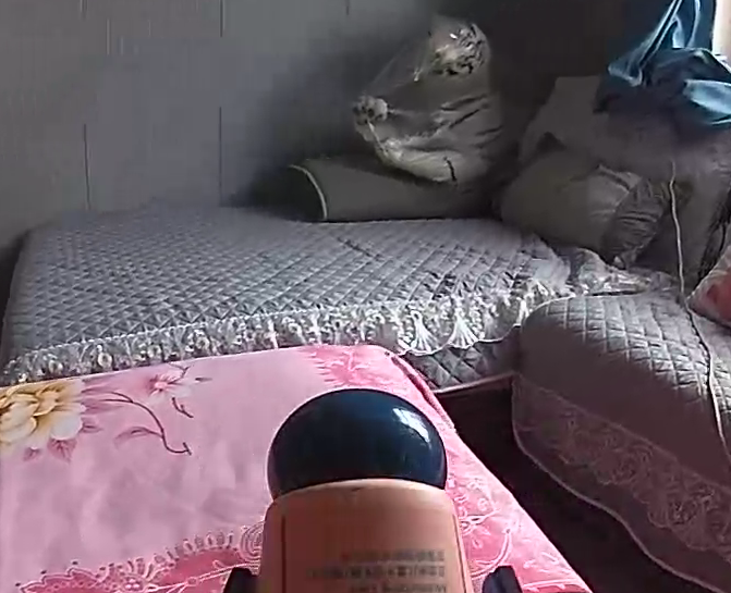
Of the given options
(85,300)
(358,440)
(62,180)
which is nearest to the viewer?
(358,440)

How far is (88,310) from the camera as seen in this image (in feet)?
3.603

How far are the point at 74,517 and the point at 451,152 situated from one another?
171.8 cm

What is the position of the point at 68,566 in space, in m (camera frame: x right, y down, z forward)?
(-0.186, 0.160, 0.360)

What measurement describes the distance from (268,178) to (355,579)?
200.2 cm

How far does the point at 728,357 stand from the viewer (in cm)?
105.8

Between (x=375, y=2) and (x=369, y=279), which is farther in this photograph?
(x=375, y=2)

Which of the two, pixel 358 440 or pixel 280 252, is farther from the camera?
pixel 280 252

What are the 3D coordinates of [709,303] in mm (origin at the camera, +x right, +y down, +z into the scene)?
(712, -9, 1266)

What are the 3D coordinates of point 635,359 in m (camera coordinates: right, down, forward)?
(0.440, 0.092, 1.030)

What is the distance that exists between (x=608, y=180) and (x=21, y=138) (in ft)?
5.188

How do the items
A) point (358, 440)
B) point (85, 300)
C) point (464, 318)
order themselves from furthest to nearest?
point (464, 318) → point (85, 300) → point (358, 440)

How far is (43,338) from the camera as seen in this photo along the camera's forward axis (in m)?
0.974

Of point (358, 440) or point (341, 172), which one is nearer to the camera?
point (358, 440)

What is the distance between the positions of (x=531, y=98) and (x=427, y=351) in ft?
4.291

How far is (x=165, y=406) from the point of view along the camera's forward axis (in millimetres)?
542

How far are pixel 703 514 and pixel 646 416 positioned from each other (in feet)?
0.606

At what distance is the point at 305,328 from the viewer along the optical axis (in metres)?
1.106

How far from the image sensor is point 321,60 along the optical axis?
6.510 feet

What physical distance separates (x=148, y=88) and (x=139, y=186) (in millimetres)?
288

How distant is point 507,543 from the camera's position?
1.290 ft

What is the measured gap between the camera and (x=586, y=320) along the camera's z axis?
1.174 m

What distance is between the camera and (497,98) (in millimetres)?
2031
